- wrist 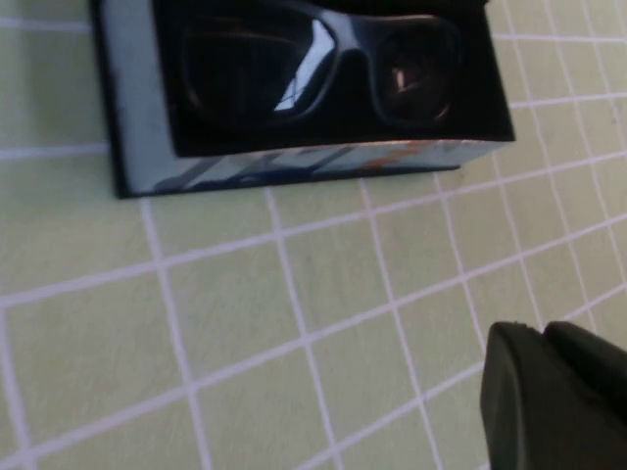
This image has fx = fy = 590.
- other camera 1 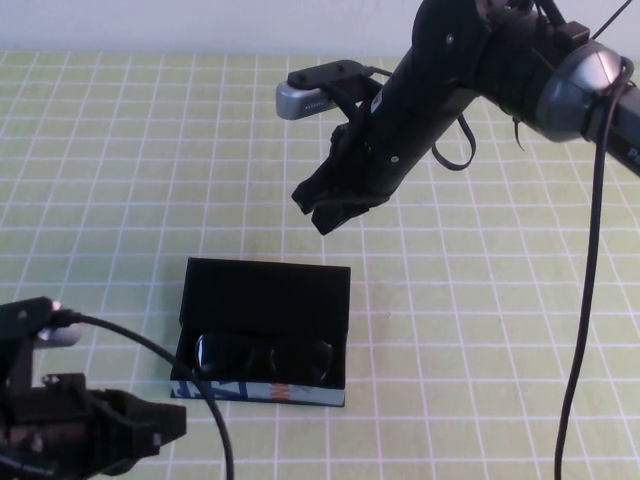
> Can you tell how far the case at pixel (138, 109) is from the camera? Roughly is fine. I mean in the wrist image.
194 millimetres
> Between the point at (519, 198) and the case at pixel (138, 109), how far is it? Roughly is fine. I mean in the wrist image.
200 millimetres
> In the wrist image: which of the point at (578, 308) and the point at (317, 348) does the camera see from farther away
the point at (578, 308)
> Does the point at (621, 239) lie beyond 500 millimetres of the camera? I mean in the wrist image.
no
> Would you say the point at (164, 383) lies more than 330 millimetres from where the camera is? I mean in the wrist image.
no
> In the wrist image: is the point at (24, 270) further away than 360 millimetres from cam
no
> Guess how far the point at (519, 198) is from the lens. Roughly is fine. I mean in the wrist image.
306 millimetres
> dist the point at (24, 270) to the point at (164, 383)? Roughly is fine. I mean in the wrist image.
53 millimetres
